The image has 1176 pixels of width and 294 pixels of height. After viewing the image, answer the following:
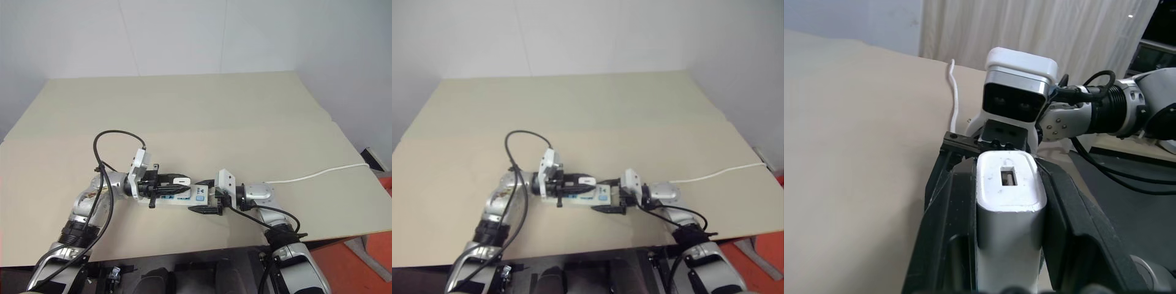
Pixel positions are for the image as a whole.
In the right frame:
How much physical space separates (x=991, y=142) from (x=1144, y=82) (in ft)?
0.698

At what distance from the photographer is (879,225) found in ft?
0.558

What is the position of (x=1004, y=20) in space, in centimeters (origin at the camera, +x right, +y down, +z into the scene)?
(13.5, -74.2, 138.9)

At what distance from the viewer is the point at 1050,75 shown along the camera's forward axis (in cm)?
15.2

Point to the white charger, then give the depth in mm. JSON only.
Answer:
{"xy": [1009, 201], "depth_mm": 72}

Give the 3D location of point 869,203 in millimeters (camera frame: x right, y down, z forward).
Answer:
(-86, 43, 184)

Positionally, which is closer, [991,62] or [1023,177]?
[1023,177]

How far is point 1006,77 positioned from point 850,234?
5.74 inches

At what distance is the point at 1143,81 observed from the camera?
27.3 cm

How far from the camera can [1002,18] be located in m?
1.381

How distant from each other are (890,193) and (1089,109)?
21.4cm

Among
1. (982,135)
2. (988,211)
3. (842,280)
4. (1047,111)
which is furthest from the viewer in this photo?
(1047,111)

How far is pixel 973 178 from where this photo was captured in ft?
0.258

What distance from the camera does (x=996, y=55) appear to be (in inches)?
6.11

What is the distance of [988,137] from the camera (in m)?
0.183

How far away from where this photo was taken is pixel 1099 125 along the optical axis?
0.872ft

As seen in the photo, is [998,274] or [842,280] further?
[842,280]

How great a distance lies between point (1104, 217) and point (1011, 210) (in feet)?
0.080
